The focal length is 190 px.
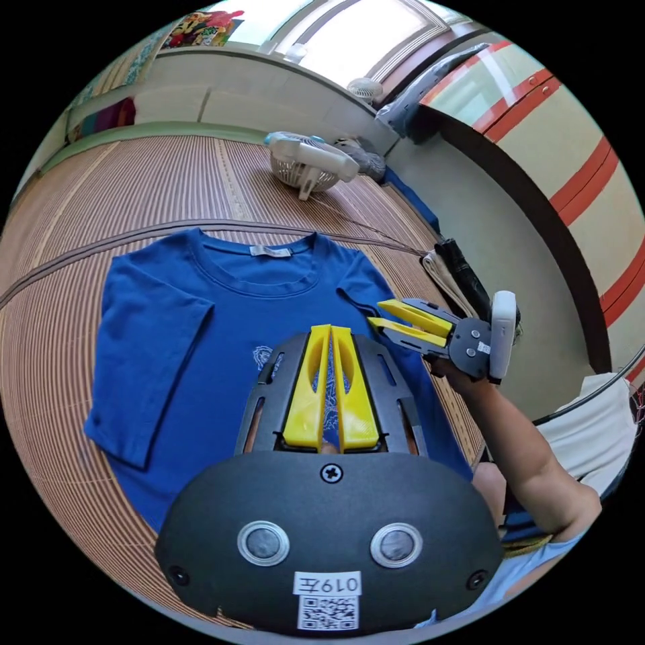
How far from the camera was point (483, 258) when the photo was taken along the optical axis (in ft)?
4.19

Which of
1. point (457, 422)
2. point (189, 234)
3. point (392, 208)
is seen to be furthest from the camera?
point (392, 208)

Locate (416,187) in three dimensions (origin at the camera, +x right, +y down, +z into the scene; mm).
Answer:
(912, -1412, 1455)

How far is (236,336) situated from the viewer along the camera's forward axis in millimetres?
218

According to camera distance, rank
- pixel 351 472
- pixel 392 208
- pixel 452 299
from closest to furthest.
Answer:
pixel 351 472 → pixel 452 299 → pixel 392 208

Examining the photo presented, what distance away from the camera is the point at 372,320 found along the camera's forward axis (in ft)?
1.10

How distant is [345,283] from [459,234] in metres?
1.74

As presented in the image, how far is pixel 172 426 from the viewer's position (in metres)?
0.13

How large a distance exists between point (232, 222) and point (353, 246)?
33.0 centimetres

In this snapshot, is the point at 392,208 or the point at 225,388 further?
the point at 392,208

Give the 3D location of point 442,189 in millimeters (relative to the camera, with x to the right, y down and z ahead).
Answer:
(1112, -1331, 1304)

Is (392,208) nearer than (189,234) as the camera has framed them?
No

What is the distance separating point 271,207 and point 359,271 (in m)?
0.28

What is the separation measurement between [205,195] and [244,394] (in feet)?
1.43

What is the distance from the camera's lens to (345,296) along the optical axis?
362 millimetres

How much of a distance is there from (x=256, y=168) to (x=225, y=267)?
53.4 cm

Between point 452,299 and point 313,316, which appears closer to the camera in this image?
point 313,316

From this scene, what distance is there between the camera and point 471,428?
42.7cm

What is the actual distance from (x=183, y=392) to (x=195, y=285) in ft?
0.46

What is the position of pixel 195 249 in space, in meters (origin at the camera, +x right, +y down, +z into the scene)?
(-0.198, -0.119, 0.230)

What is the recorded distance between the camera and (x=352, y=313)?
13.83 inches

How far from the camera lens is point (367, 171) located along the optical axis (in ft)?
4.08

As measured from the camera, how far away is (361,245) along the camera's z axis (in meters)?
0.55
